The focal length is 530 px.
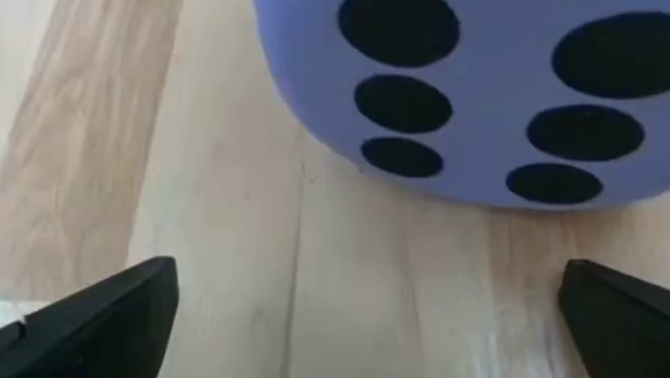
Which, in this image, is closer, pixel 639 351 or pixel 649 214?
pixel 639 351

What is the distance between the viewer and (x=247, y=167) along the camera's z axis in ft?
0.446

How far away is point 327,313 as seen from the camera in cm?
11.7

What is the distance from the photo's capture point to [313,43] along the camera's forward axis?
0.076 m

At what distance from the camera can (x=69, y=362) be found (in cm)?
6.9

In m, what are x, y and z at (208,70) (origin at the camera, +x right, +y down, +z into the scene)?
(-0.036, -0.034, 0.152)

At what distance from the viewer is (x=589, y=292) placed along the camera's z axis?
9.9 cm

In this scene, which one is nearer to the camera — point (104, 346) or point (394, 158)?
point (104, 346)

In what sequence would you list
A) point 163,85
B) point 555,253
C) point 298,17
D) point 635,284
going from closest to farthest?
1. point 298,17
2. point 635,284
3. point 555,253
4. point 163,85

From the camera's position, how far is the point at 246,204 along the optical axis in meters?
0.131

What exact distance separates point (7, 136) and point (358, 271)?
0.371ft

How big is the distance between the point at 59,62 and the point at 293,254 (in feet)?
0.335

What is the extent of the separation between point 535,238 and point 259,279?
0.063 meters

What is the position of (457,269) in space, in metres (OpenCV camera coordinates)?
(0.027, 0.018, 0.117)

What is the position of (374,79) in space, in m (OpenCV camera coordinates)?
(0.006, -0.017, 0.080)

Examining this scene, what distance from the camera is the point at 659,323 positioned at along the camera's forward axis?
0.081 m

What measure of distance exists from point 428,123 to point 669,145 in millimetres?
36

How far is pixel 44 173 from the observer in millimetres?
145

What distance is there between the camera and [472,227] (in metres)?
0.120

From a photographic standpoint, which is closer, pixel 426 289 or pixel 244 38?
pixel 426 289

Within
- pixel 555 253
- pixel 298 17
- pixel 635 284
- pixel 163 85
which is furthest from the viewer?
pixel 163 85

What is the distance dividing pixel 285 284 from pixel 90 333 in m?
0.053

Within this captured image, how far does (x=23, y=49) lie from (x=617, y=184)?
0.174m
